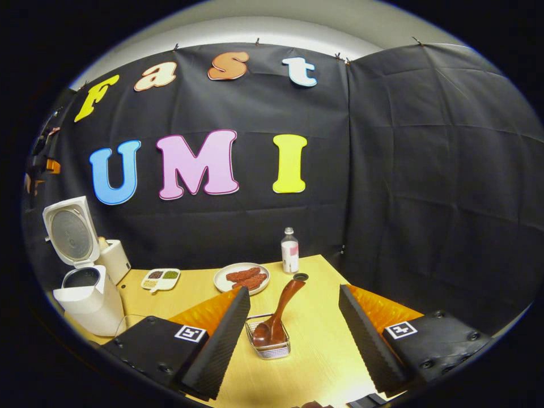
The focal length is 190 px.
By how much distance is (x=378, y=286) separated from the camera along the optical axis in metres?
0.74

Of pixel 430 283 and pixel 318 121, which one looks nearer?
pixel 430 283

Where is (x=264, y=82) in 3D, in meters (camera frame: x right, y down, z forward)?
(-0.060, -0.710, 0.742)

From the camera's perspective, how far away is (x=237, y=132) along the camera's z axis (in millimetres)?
746

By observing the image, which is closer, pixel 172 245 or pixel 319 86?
pixel 172 245

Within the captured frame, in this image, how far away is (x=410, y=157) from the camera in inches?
24.52

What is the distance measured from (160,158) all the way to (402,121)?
1132 mm

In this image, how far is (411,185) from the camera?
63.1 centimetres

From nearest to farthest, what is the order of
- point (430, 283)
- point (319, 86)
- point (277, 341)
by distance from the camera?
point (277, 341) → point (430, 283) → point (319, 86)

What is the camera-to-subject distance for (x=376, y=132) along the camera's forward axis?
772 mm

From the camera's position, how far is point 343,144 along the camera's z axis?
92.0 centimetres

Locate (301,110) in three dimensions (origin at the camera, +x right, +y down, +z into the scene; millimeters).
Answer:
(139, -549, 822)

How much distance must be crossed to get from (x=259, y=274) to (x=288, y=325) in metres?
0.27

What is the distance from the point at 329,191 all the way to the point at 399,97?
729mm

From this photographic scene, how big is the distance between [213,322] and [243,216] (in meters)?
0.73

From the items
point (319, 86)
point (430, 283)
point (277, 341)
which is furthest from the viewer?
point (319, 86)

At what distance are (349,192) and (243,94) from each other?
815 mm

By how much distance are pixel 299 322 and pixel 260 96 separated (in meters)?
1.02

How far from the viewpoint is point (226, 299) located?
0.365 ft

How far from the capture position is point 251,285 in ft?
1.78

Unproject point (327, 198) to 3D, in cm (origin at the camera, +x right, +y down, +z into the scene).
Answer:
(29.1, -3.3, 92.4)

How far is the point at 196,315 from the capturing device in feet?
0.28

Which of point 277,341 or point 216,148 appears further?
point 216,148
